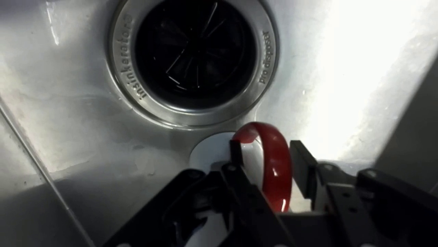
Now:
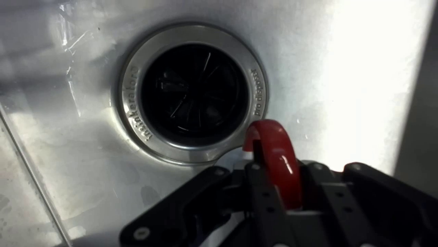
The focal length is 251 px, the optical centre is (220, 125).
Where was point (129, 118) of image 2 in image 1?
[121, 74]
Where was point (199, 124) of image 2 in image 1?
[197, 85]
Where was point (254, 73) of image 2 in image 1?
[265, 36]
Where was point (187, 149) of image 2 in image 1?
[183, 111]
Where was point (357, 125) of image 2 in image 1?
[362, 101]
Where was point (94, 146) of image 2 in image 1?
[81, 102]
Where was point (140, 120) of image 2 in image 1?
[134, 77]
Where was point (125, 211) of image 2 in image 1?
[115, 167]
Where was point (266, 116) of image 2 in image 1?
[271, 85]
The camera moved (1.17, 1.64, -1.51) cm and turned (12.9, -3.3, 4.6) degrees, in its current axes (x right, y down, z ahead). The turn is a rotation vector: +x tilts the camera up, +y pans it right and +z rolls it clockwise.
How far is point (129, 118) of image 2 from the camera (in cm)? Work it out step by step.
In image 1: (121, 74)
Lens distortion: small
Corrected for the turn = (121, 74) rotated by (-12.9, 3.3, -4.6) degrees = (137, 139)
Disparity in y = 139 − 118 = 21 px
Pixels from centre = 139 − 125 = 14 px
Depth = (focal length × move down − pixels from centre × move ahead) ÷ disparity = (251 × 1.64 − 14 × (-1.51)) ÷ 21 = (411.64 − (-21.14)) ÷ 21 = 432.78 ÷ 21 = 20.6 cm
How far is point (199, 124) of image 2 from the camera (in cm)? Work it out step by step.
In image 1: (197, 85)
Lens distortion: small
Corrected for the turn = (197, 85) rotated by (-12.9, 3.3, -4.6) degrees = (211, 143)
Disparity in y = 143 − 124 = 19 px
Pixels from centre = 143 − 125 = 18 px
Depth = (focal length × move down − pixels from centre × move ahead) ÷ disparity = (251 × 1.64 − 18 × (-1.51)) ÷ 19 = (411.64 − (-27.18)) ÷ 19 = 438.82 ÷ 19 = 23.1 cm
